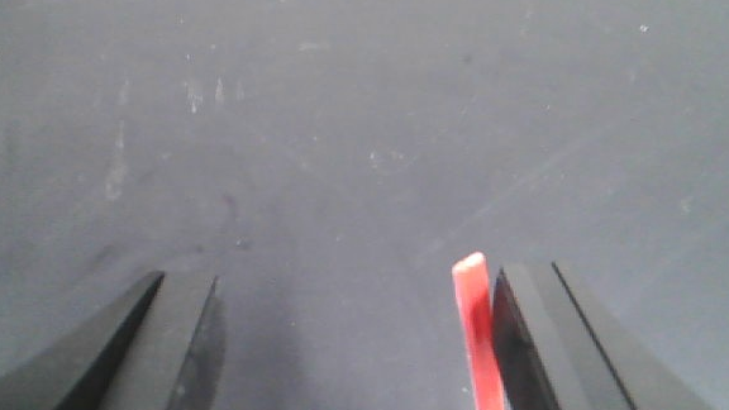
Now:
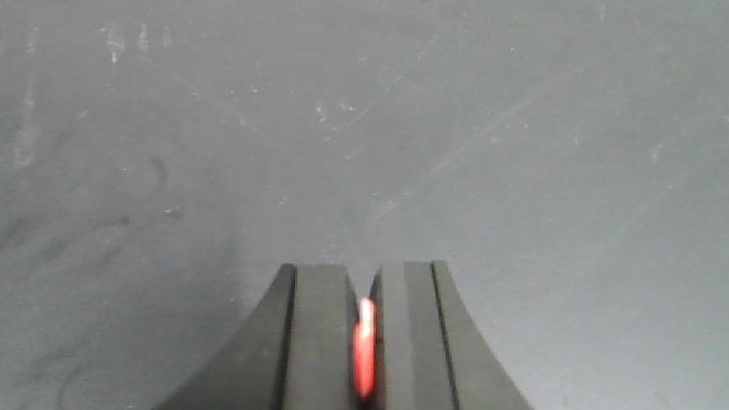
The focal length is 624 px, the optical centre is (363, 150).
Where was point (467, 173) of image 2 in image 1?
[508, 218]
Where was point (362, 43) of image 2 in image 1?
[411, 99]
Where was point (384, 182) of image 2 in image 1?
[431, 223]
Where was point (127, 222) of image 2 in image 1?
[201, 251]
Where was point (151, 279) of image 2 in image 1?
[221, 302]
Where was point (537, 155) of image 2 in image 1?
[573, 202]
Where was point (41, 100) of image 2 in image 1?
[130, 143]
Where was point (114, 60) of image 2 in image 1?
[194, 110]
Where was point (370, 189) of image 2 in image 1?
[418, 229]
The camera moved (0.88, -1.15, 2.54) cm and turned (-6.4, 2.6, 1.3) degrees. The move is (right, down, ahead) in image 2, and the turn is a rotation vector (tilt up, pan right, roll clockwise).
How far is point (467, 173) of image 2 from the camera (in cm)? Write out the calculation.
Same point in image 1: (508, 218)
Lens distortion: small
With the camera's turn undone = (508, 218) rotated by (6.4, -2.6, -1.3) degrees = (478, 145)
Disparity in y = 145 − 173 = -28 px
Pixels from centre = 145 − 150 = -5 px
Depth = (focal length × move down − pixels from centre × move ahead) / disparity = (624 × (-1.15) − (-5) × 2.54) / (-28) = (-717.6 − (-12.7)) / (-28) = -704.9 / (-28) = 25.2 cm
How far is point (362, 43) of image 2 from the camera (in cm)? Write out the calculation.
Same point in image 1: (411, 99)
Lens distortion: small
With the camera's turn undone = (411, 99) rotated by (6.4, -2.6, -1.3) degrees = (381, 27)
Disparity in x = 381 − 362 = 19 px
Pixels from centre = 381 − 363 = 18 px
Depth = (focal length × move right − pixels from centre × move ahead) / disparity = (624 × 0.88 − 18 × 2.54) / 19 = (549.12 − 45.72) / 19 = 503.4 / 19 = 26.5 cm
